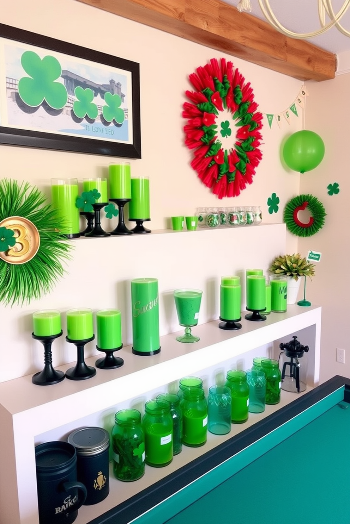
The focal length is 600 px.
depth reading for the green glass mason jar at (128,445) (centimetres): 149
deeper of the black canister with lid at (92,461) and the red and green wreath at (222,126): red and green wreath
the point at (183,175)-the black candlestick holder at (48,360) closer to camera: black candlestick holder at (48,360)
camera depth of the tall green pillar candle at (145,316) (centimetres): 151
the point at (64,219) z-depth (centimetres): 146
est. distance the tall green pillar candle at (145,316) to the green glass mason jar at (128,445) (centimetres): 32
